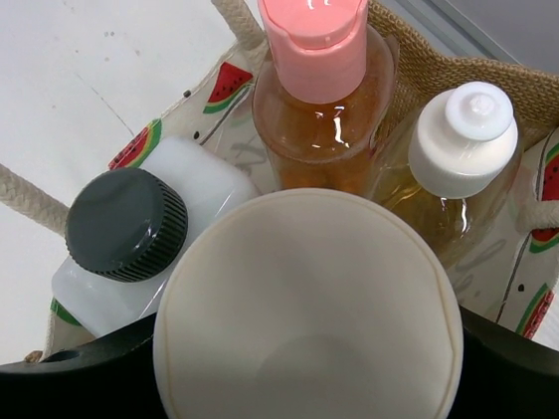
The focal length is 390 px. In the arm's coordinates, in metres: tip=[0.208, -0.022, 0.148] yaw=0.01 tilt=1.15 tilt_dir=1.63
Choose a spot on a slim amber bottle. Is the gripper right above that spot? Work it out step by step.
Slim amber bottle: pixel (323, 92)
Where the gripper would land: (319, 285)
Error right in the picture ≈ 0.007 m
Error up in the picture ≈ 0.051 m
Picture right, in the arm's axes = (cos(yaw), sin(yaw)) = (cos(0.01), sin(0.01)) = (1.000, 0.010)
Picture up, in the arm's axes = (-sin(yaw), cos(yaw)) = (-0.010, 1.000)
Move = error right × picture right + error up × picture up = 0.007 × (1.000, 0.010) + 0.051 × (-0.010, 1.000) = (0.006, 0.051) m
Target = tip + move = (0.208, -0.022) + (0.006, 0.051) = (0.214, 0.029) m
Distance to move = √(0.006² + 0.051²) = 0.051 m
Lined up (within 0.02 m)? 0.051 ≥ 0.02, so no
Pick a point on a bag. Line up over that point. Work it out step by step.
Bag: pixel (507, 279)
Where the gripper would land: (319, 285)
Error right in the picture ≈ 0.072 m
Error up in the picture ≈ 0.002 m
Picture right, in the arm's axes = (cos(yaw), sin(yaw)) = (cos(0.01), sin(0.01)) = (1.000, 0.010)
Picture up, in the arm's axes = (-sin(yaw), cos(yaw)) = (-0.010, 1.000)
Move = error right × picture right + error up × picture up = 0.072 × (1.000, 0.010) + 0.002 × (-0.010, 1.000) = (0.072, 0.003) m
Target = tip + move = (0.208, -0.022) + (0.072, 0.003) = (0.280, -0.019) m
Distance to move = √(0.072² + 0.003²) = 0.072 m
Already lined up (within 0.02 m)? 0.072 ≥ 0.02, so no
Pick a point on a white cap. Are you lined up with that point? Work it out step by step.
White cap: pixel (305, 363)
Where the gripper would land: (319, 285)
Error right in the picture ≈ 0.006 m, ignoring height (the point only appears left of the landing spot because of the viewpoint)
Error up in the picture ≈ -0.026 m
Picture right, in the arm's axes = (cos(yaw), sin(yaw)) = (cos(0.01), sin(0.01)) = (1.000, 0.010)
Picture up, in the arm's axes = (-sin(yaw), cos(yaw)) = (-0.010, 1.000)
Move = error right × picture right + error up × picture up = 0.006 × (1.000, 0.010) + (-0.026) × (-0.010, 1.000) = (0.006, -0.026) m
Target = tip + move = (0.208, -0.022) + (0.006, -0.026) = (0.214, -0.048) m
Distance to move = √(0.006² + (-0.026)²) = 0.027 m
Lined up (within 0.02 m)? 0.027 ≥ 0.02, so no
